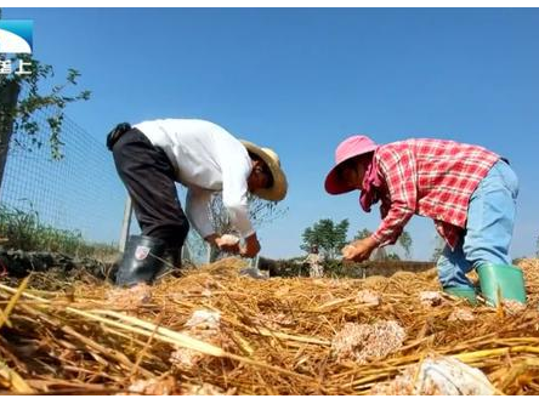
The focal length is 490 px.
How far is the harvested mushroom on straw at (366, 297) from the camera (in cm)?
166.8
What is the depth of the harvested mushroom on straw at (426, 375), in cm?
85.4
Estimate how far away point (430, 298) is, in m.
1.72
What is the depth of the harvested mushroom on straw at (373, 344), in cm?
110.2
